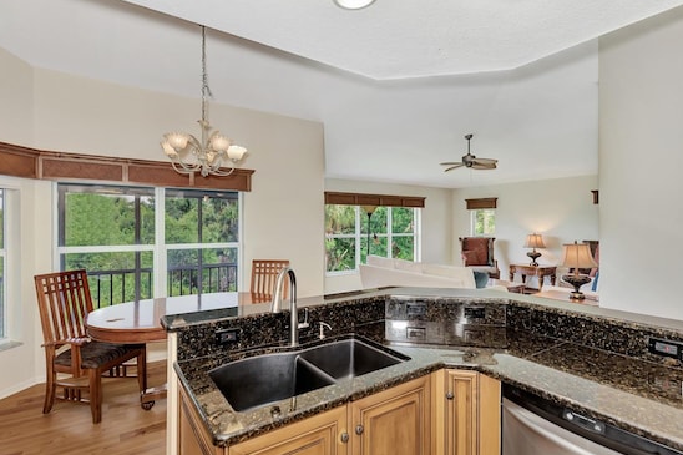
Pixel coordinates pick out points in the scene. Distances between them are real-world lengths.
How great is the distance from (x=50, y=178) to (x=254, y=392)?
294 cm

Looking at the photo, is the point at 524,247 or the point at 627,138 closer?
the point at 627,138

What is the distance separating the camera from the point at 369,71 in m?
2.29

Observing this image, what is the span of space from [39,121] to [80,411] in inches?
95.6

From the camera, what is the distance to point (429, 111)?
447cm

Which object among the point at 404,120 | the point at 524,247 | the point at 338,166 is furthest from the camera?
the point at 524,247

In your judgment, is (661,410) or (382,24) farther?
(382,24)

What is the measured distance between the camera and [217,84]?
348cm

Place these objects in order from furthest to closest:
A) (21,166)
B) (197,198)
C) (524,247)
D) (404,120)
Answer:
(524,247) > (404,120) > (197,198) > (21,166)

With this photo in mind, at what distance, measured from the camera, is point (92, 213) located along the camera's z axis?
11.0 ft

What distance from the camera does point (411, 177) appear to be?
24.2 feet

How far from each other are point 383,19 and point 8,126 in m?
3.10

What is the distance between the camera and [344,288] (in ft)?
24.0

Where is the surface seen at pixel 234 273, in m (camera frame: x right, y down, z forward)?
(-1.22, 0.53, 4.03)

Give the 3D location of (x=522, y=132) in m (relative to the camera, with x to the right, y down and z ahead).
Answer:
(2.54, -1.33, 4.96)

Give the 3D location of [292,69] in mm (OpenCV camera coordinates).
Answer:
(-479, -1540, 3421)

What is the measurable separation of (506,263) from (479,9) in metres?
7.13

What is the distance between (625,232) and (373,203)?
17.3 feet

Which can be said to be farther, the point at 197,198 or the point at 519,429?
the point at 197,198

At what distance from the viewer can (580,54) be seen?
3136 mm

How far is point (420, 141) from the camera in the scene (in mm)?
5302

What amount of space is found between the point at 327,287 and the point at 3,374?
4835 mm

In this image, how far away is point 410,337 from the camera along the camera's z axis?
1708 millimetres
